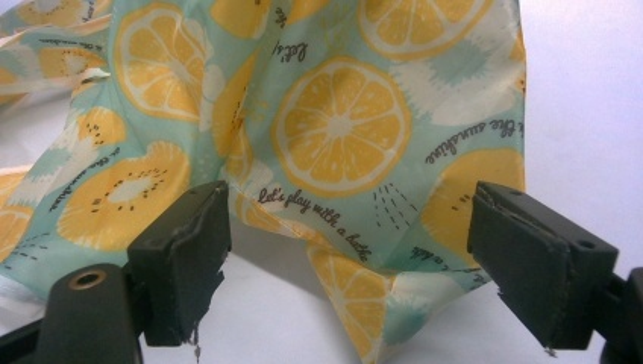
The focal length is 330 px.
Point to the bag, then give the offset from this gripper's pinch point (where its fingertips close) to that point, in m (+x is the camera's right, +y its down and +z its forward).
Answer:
(332, 114), offset (-0.004, -0.033, 0.017)

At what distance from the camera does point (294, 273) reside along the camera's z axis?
16.3 cm

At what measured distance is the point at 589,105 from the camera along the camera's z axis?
21.4 cm

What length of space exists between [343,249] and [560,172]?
0.14m

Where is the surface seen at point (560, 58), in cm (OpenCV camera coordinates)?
(17.7, -9.1, 24.2)

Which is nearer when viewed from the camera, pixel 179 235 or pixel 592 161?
pixel 179 235

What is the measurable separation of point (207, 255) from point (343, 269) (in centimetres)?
5.7

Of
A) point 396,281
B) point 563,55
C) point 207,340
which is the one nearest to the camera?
point 396,281

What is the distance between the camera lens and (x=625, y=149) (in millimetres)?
194

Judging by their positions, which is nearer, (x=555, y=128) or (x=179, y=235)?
(x=179, y=235)

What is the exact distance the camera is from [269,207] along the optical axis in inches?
5.13

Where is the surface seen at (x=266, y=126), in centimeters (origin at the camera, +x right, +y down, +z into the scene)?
(-2.2, -2.2, 13.1)

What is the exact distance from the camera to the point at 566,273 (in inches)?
2.41

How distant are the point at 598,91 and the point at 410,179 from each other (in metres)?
0.19

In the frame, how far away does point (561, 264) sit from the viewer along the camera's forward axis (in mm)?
62

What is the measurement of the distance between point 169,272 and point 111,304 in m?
0.01

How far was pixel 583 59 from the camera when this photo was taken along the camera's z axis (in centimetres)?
24.0

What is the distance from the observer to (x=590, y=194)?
17.9cm
